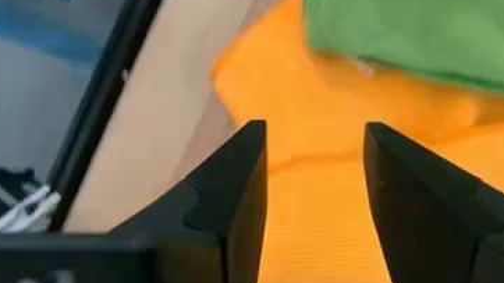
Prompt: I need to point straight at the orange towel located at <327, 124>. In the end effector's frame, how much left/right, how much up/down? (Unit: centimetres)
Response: You'd move 2.1 centimetres right and 5.3 centimetres down.

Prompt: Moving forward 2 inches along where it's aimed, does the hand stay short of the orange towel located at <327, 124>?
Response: yes

